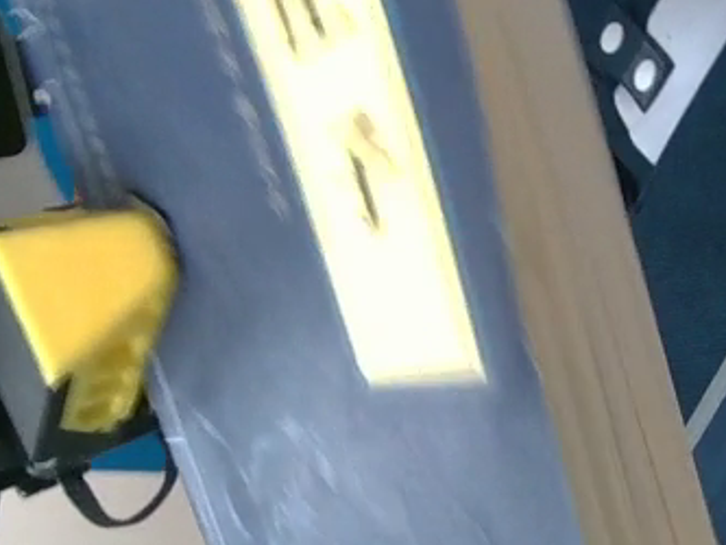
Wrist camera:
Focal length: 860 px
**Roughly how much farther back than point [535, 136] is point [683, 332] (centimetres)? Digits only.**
23.0

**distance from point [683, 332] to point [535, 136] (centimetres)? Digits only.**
25.8

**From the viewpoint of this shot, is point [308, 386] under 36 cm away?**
yes

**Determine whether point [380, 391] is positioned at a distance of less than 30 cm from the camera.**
yes

